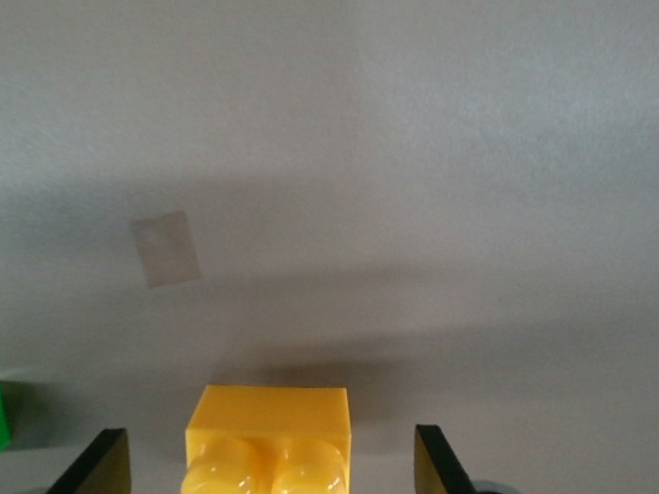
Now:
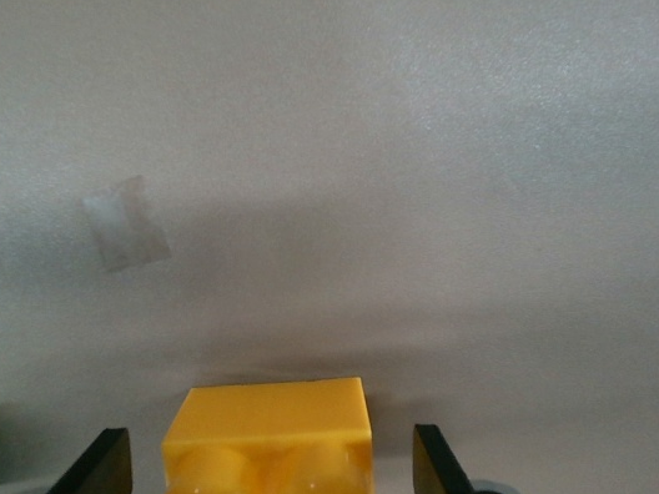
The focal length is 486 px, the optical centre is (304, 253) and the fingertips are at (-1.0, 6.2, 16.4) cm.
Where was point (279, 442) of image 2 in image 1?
[278, 437]
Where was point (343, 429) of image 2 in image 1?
[330, 431]
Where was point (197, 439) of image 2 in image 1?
[213, 429]
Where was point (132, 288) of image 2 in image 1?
[167, 300]
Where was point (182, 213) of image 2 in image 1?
[214, 244]
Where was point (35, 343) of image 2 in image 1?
[82, 337]
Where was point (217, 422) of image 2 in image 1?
[229, 416]
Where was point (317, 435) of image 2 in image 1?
[308, 434]
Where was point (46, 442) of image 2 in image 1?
[84, 417]
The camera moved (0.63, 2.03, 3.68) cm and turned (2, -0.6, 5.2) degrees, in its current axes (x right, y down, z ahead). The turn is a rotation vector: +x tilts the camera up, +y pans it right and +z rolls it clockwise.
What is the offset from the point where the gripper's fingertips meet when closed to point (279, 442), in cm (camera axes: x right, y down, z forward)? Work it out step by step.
Match in image 1: (278, 437)
Lens distortion: small
With the camera's turn undone = (278, 437) rotated by (-2, 0.6, -5.2) degrees = (301, 458)
Disparity in x = 301 - 279 = 22 px
Pixels from centre = 301 - 304 = -3 px
Depth = (focal length * move right - pixels from centre * move ahead) / disparity = (486 * 0.63 - (-3) * 3.68) / 22 = (306.18 - (-11.04)) / 22 = 317.22 / 22 = 14.4 cm
Right of the camera = (x - centre x) * depth / focal length = (279 - 304) * 14.4 / 486 = -0.7 cm
Down from the camera = (y - centre y) * depth / focal length = (442 - 253) * 14.4 / 486 = 5.6 cm
From the fingertips = (right, down, depth) - fingertips = (-0.7, 5.6, 14.4) - (-1.0, 6.2, 16.4) = (0.3, -0.6, -2.0) cm
If I closed now, would that point be between the fingertips? yes
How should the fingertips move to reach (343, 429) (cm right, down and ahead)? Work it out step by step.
Match in image 1: (330, 431)
Lens distortion: small
With the camera's turn undone = (330, 431) rotated by (-2, 0.6, -5.2) degrees = (353, 447)
Disparity in y = 447 - 429 = 18 px
Pixels from centre = 447 - 253 = 194 px
Depth = (focal length * move down - pixels from centre * move ahead) / disparity = (486 * 2.03 - 194 * 3.68) / 18 = (986.58 - 713.92) / 18 = 272.66 / 18 = 15.1 cm
Right of the camera = (x - centre x) * depth / focal length = (343 - 304) * 15.1 / 486 = 1.2 cm
Down from the camera = (y - centre y) * depth / focal length = (429 - 253) * 15.1 / 486 = 5.5 cm
From the fingertips = (right, down, depth) - fingertips = (1.2, 5.5, 15.1) - (-1.0, 6.2, 16.4) = (2.2, -0.7, -1.3) cm
If I closed now, would that point be between the fingertips? maybe
